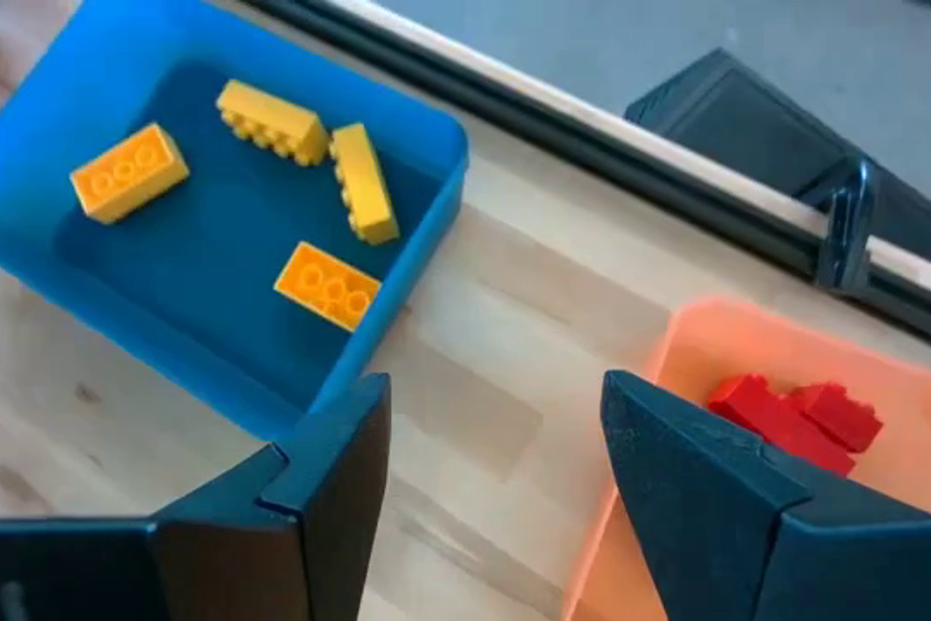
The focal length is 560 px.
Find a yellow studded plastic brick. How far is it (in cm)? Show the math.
Position in the image: (140, 169)
Edge pixels: (81, 204), (174, 147)
Size in pixels = √((174 − 81)² + (204 − 147)²) = 109 px
Physical size ≈ 6.9 cm
Distance = focal length × physical size / size in pixels = 560 × 6.9 / 109 = 35.4 cm
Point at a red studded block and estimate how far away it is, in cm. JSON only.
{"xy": [845, 420], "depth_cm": 27.2}
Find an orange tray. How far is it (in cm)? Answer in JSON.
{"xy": [726, 338], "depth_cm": 29.4}
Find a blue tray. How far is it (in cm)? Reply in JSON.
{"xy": [162, 276], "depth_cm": 35.9}
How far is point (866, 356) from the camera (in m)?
0.249
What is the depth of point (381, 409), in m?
0.093
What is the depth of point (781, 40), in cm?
126.4
